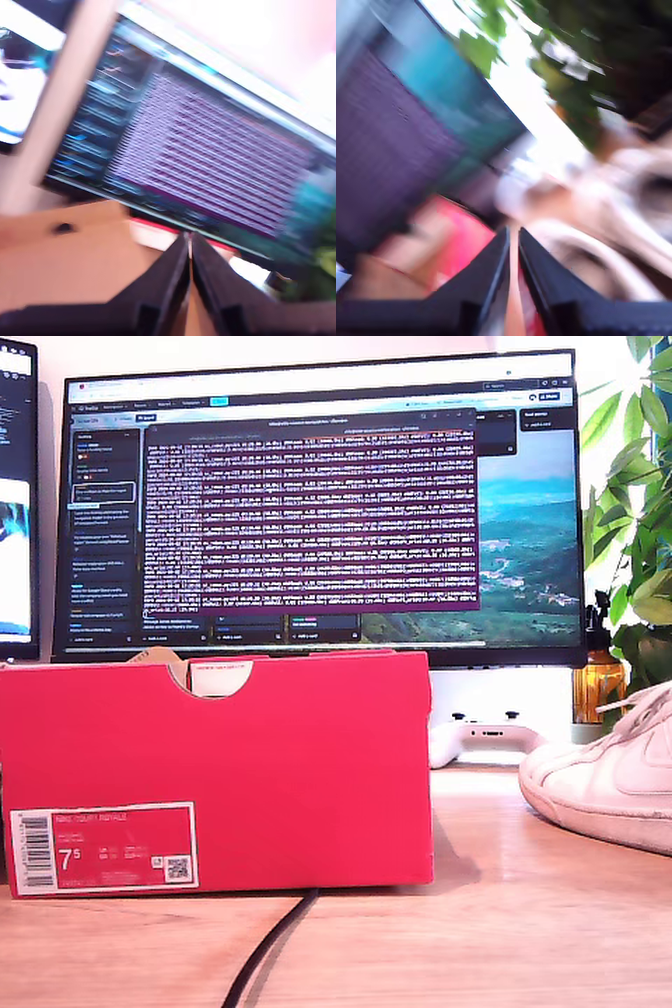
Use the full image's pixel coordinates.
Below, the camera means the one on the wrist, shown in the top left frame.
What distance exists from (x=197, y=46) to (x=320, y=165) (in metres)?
0.338

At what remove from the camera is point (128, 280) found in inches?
14.02

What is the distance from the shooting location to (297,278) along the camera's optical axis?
66.3cm

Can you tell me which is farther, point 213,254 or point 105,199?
point 105,199

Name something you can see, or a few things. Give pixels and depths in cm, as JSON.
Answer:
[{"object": "shoebox", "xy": [69, 258], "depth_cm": 42.0}]

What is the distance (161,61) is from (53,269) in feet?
1.144

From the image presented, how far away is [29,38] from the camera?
49.0cm

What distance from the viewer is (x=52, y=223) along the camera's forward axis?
19.01 inches

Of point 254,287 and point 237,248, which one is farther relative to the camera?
point 237,248

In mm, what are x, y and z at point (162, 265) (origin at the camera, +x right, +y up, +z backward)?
(-2, -31, -100)

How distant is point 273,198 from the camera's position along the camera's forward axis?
0.607 m

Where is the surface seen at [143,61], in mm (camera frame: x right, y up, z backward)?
(-39, 171, -512)

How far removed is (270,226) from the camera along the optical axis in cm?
61.3

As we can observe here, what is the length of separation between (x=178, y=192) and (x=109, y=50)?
0.836ft

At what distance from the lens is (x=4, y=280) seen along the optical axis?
0.385m

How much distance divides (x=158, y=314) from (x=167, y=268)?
27 mm

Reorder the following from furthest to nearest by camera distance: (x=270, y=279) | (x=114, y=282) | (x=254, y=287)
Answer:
(x=270, y=279) > (x=114, y=282) > (x=254, y=287)

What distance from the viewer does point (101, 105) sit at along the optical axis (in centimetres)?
50.5
